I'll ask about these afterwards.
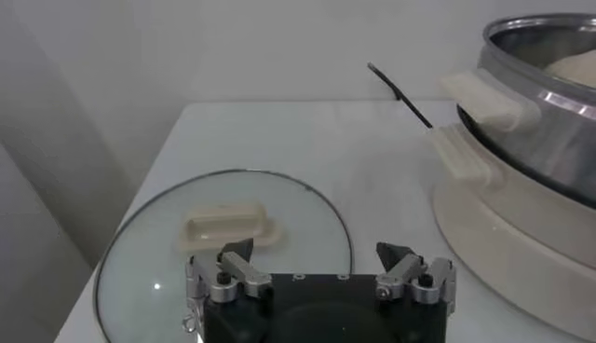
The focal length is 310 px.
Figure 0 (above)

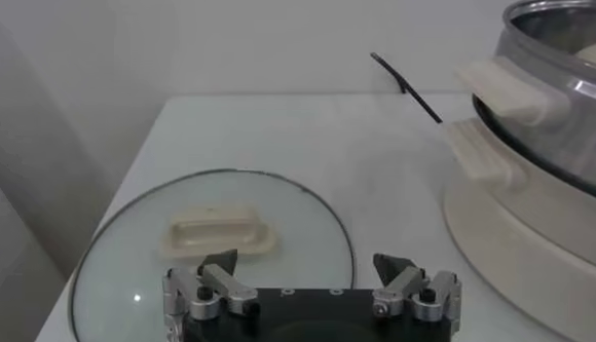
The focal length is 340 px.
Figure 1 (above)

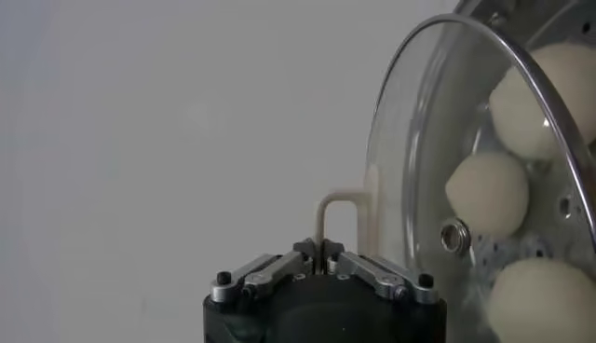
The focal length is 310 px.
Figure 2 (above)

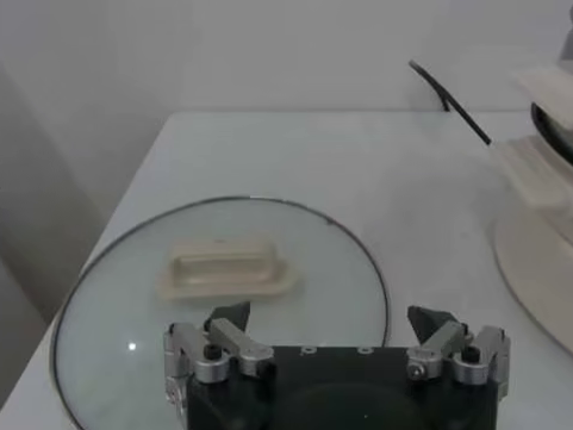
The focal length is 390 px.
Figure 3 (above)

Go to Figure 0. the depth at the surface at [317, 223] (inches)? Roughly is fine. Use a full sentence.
The z-distance from the camera to the surface at [317, 223] is 16in.
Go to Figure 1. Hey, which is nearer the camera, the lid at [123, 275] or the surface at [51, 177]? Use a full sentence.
Between the surface at [51, 177] and the lid at [123, 275], the nearer to the camera turns out to be the lid at [123, 275].
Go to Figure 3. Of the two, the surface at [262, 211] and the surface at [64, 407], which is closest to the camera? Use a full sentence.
Measured from the camera, the closer of the surface at [262, 211] and the surface at [64, 407] is the surface at [64, 407].
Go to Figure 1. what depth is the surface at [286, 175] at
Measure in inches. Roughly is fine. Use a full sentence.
The estimated depth of the surface at [286, 175] from the camera is 19in.
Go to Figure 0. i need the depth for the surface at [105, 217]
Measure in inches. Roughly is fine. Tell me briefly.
The surface at [105, 217] sits 33in from the camera.
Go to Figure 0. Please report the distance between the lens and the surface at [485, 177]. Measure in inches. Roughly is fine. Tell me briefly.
The surface at [485, 177] appears at a camera distance of 11in.
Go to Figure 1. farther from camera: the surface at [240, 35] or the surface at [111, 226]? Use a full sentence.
Seen from the camera, of the surface at [240, 35] and the surface at [111, 226] the further one is the surface at [240, 35].
